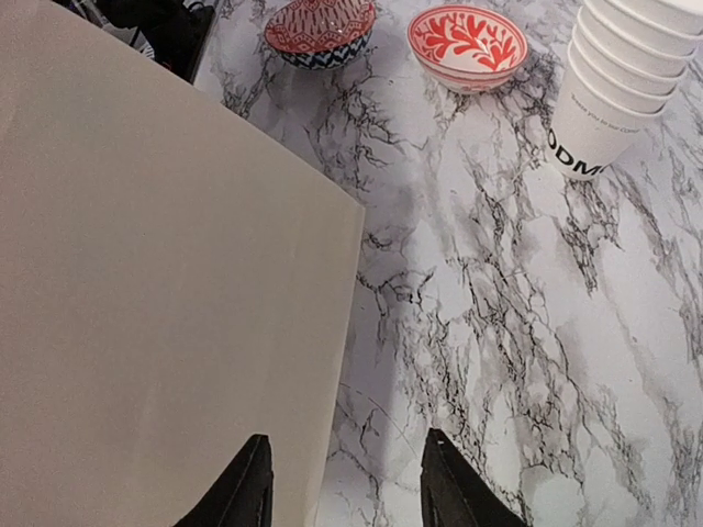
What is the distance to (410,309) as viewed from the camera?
0.913ft

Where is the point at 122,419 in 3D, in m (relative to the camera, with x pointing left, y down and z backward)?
(0.082, 0.059, -0.116)

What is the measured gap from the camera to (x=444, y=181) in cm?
31.2

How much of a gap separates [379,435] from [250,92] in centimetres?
36.3

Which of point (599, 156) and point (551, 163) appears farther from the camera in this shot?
point (551, 163)

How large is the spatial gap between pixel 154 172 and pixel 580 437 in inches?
12.39

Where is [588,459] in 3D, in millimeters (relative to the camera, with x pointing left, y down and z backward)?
(-184, 149, -216)

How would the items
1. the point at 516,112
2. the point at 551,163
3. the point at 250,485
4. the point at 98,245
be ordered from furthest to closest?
the point at 516,112
the point at 551,163
the point at 98,245
the point at 250,485

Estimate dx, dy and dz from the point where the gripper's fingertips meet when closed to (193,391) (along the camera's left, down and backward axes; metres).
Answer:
(0.063, 0.003, -0.050)

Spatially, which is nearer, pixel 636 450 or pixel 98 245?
pixel 98 245

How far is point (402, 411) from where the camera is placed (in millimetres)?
253

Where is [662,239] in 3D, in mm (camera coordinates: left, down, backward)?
(-294, -20, -262)

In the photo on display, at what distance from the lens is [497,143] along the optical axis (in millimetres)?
318

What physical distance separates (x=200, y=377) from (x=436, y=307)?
0.183 meters

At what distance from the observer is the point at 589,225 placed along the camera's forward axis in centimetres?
27.8

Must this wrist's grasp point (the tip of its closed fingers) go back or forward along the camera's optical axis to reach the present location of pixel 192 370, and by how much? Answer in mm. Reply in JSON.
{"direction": "forward", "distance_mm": 51}

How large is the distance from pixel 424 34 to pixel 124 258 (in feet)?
1.135

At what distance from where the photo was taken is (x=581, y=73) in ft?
0.659

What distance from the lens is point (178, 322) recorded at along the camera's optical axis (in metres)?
0.142

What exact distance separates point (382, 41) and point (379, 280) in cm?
28.8

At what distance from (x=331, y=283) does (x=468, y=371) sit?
0.122 m

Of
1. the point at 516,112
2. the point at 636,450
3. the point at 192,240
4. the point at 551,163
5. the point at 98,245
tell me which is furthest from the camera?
the point at 516,112

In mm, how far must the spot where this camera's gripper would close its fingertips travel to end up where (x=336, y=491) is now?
184

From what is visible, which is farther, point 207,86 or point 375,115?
point 207,86

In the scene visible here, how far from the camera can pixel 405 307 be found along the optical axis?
0.279m

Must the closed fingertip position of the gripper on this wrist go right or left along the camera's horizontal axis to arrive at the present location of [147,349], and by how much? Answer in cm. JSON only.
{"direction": "left", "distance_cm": 7.6}

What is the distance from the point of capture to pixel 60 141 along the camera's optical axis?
0.103m
